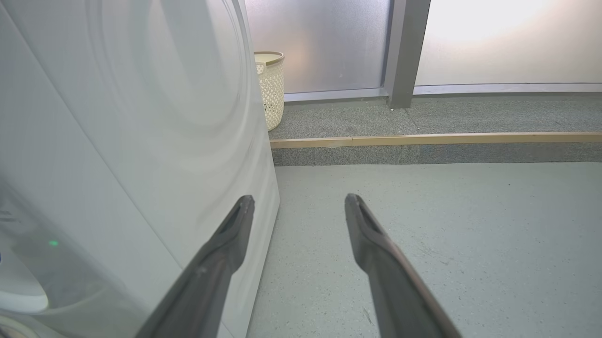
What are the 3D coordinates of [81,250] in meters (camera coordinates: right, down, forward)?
(-0.140, 0.054, 0.144)

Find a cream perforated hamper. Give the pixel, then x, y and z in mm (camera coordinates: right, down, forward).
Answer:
(270, 89), at (-101, -269, 800)

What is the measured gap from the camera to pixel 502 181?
736 mm

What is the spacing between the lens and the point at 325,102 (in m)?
1.02

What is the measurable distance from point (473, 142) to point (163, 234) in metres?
0.91

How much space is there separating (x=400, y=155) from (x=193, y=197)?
2.445 ft

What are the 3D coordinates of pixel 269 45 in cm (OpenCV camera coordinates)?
(-12.6, -51.1, 96.5)

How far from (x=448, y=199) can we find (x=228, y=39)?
726 millimetres

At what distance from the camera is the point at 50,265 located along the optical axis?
156mm

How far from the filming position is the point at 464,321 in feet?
1.45

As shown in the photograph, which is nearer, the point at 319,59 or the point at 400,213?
the point at 400,213

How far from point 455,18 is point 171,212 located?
1109 mm

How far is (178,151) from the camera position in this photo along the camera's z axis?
23.5 cm

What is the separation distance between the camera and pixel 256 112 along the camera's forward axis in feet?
1.58

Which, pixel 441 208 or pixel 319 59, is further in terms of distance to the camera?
pixel 319 59

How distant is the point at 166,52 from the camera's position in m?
0.21

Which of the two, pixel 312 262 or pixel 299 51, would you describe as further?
pixel 299 51

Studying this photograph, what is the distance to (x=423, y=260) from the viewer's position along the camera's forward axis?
0.56 m
